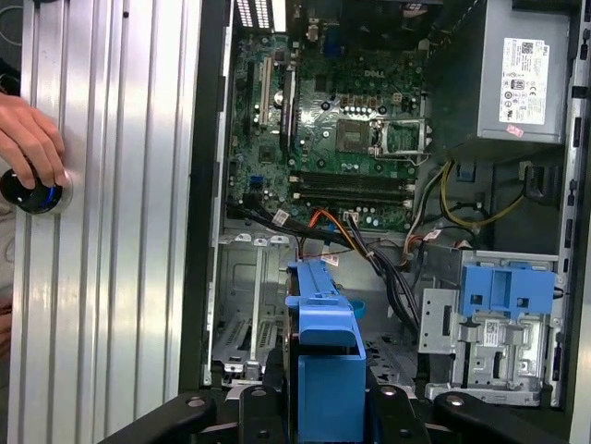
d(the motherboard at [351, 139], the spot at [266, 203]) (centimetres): 13.9
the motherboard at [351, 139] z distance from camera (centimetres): 47.6
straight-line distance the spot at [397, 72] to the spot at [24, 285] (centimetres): 57.8
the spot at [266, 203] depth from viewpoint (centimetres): 47.7
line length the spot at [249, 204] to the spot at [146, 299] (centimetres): 20.6
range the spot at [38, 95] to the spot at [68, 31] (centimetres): 9.6
